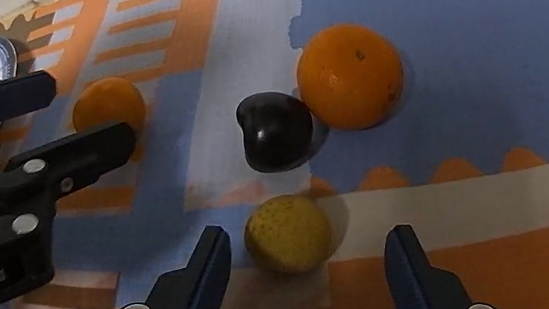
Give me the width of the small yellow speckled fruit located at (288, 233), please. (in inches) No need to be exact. 1 in
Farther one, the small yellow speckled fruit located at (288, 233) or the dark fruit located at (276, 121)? The dark fruit.
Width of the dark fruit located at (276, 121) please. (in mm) It's about 26 mm across.
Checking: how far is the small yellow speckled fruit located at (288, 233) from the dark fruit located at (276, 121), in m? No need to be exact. Looks like 0.04 m.
